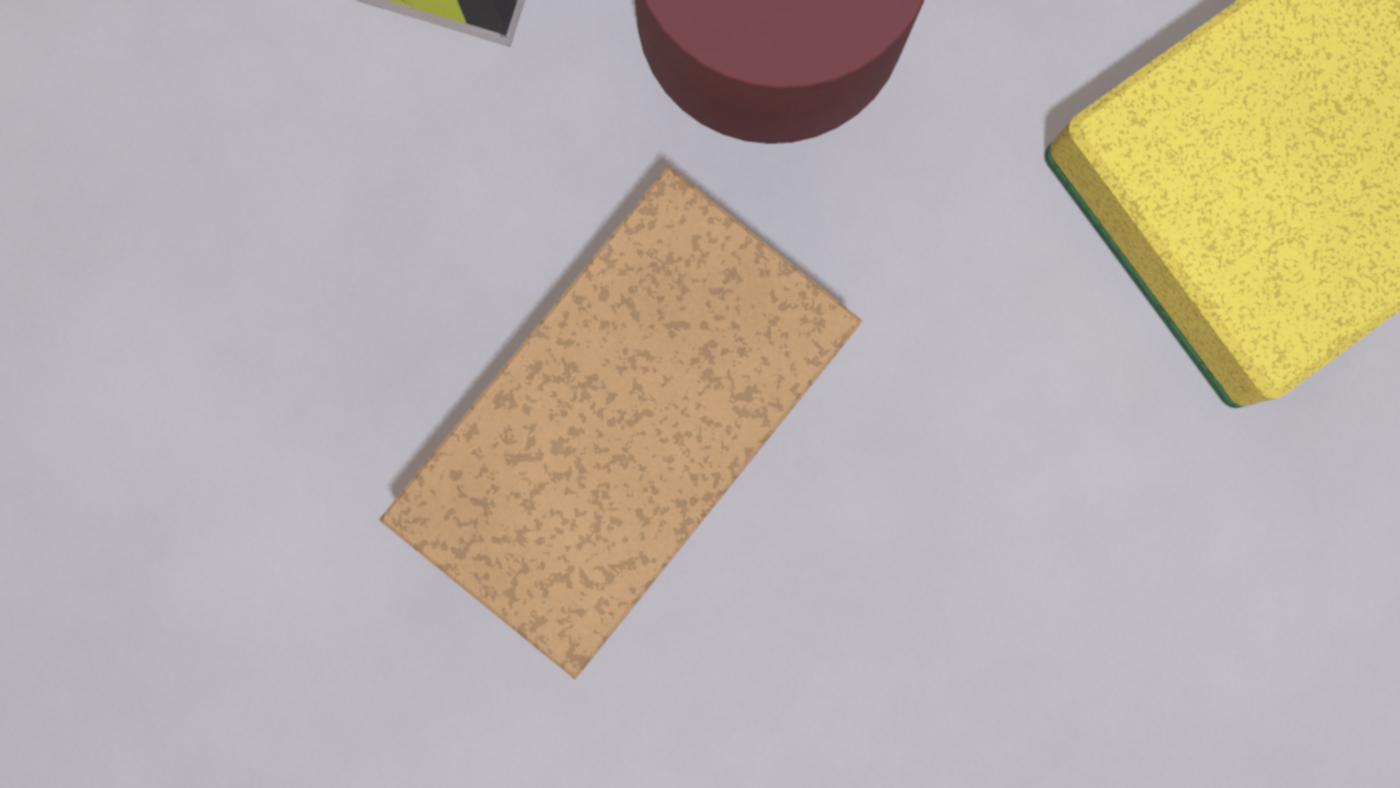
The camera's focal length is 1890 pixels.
The box at pixel (620, 422) has a depth from the camera of 38 centimeters.
The actual distance between the spot at pixel (1350, 305) and the box at pixel (620, 422) is close to 15 centimeters.
The spot at pixel (938, 230) has a depth from the camera of 42 centimeters.
The spot at pixel (880, 685) appears at a camera distance of 41 centimeters.
